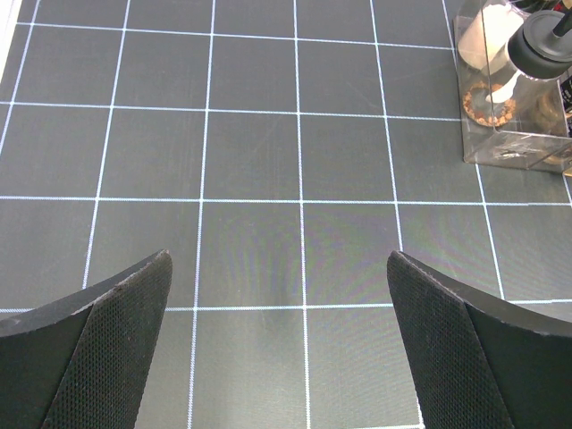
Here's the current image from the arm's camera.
To line the gripper up with the black cap @ (541, 45), it needs to move 10 inches right.
The approach depth from the fingertips to the black cap @ (541, 45) is about 10 inches.
